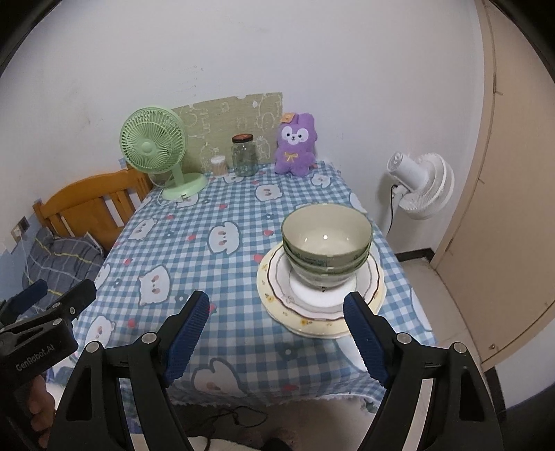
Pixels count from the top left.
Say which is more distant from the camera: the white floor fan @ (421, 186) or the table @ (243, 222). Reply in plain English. Comparing the table @ (243, 222) and the white floor fan @ (421, 186), the more distant object is the white floor fan.
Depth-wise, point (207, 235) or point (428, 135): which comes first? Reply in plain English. From the camera's viewpoint, the closer of point (207, 235) and point (428, 135) is point (207, 235).
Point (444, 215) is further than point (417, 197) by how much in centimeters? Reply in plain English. The front-to-back separation from point (417, 197) back to point (444, 215) is 35.8cm.
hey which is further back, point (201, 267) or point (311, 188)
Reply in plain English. Of point (201, 267) and point (311, 188), the camera is farther from point (311, 188).
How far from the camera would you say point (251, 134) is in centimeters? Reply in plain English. The distance between the camera and point (251, 134) comes out to 65.6cm.
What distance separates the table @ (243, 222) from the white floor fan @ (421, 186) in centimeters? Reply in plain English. Going straight from the table @ (243, 222) to the white floor fan @ (421, 186) covers 65.7cm.
